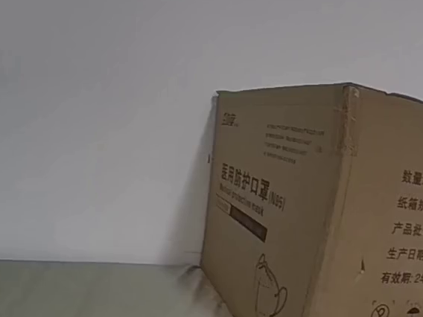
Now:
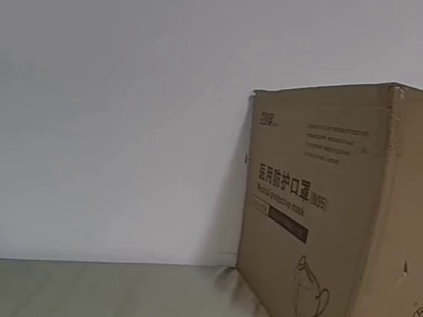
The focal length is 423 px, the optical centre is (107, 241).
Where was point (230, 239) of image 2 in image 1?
[194, 238]
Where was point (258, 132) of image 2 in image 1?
[220, 132]
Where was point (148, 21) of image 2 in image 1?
[113, 22]
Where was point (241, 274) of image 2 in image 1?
[204, 272]
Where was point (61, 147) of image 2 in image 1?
[25, 147]
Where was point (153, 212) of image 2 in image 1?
[116, 212]
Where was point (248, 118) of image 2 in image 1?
[211, 119]
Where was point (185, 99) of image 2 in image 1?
[149, 99]
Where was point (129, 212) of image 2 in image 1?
[93, 212]
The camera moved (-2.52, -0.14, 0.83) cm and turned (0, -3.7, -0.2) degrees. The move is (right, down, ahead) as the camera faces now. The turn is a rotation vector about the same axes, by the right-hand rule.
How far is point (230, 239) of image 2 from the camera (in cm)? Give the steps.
Same point in image 1: (194, 238)
Lens distortion: small
With the camera's turn undone = (194, 238) rotated by (0, 3.7, 0.2) degrees = (223, 238)
Parallax in x = 223 − 230 = -7 px, too small to triangulate
Estimated depth ≈ 118.9 cm
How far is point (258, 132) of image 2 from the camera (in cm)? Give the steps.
Same point in image 1: (220, 132)
Lens distortion: too large to triangulate
Estimated depth ≈ 102.9 cm
